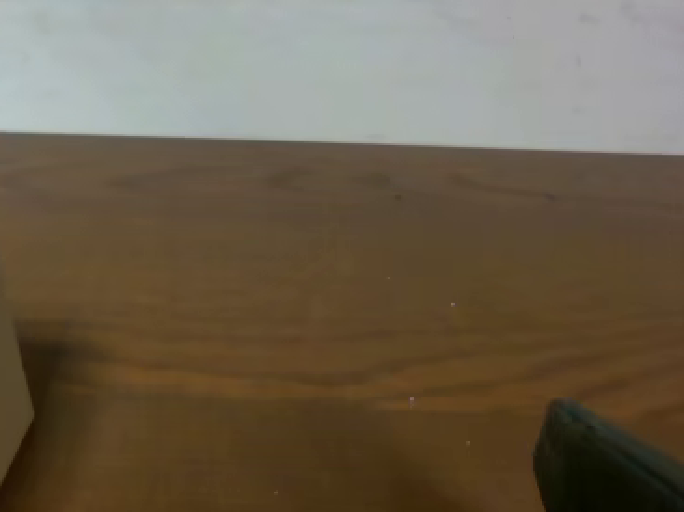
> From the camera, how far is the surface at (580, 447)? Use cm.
9.0
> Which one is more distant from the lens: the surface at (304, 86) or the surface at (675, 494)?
surface at (304, 86)
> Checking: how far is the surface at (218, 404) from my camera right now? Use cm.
31.7
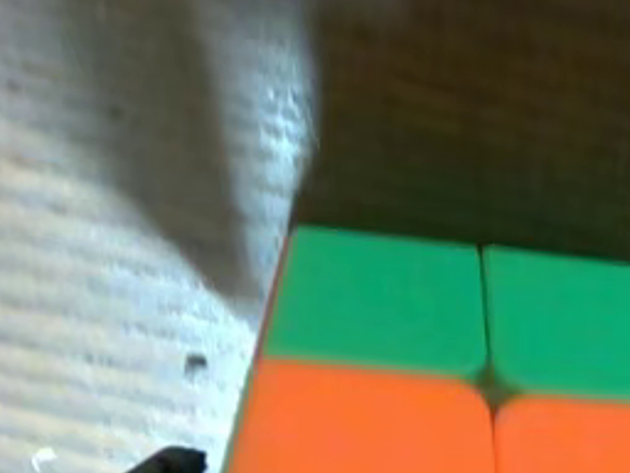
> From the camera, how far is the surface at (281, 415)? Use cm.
7.8
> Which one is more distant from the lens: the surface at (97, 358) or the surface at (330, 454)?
surface at (97, 358)
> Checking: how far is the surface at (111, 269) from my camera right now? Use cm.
11.4
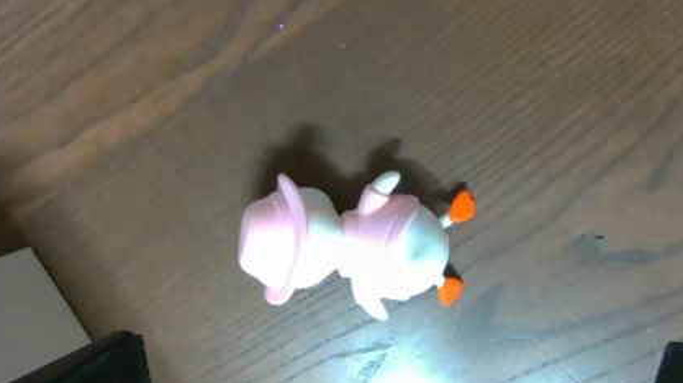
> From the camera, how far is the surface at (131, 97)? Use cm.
31.2
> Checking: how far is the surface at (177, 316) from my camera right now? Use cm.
32.6
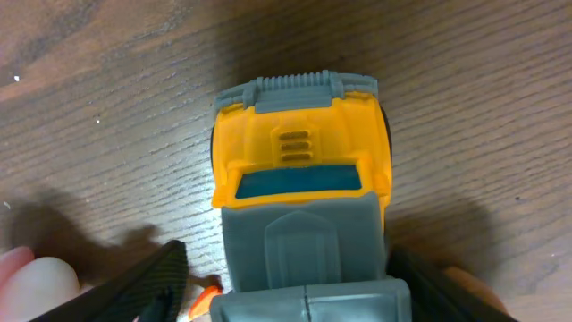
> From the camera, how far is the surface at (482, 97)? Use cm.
11.8
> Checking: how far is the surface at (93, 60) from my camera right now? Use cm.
11.8
